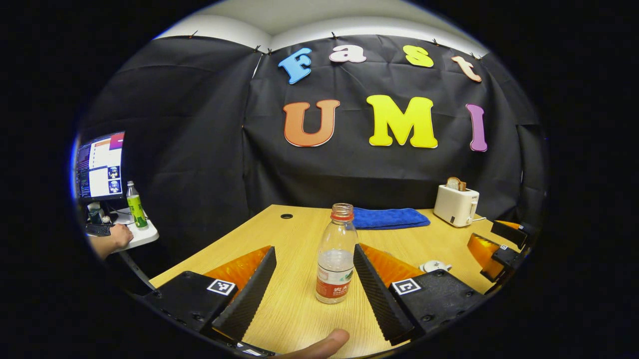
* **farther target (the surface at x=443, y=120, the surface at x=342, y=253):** The surface at x=443, y=120
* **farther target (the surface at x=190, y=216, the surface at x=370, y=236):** The surface at x=190, y=216
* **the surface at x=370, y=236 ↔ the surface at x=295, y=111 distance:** 0.739 metres
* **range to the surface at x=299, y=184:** 0.780 metres
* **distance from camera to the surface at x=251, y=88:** 0.771 metres
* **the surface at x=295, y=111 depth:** 0.747 metres
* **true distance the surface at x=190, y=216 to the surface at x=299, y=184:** 0.589 metres
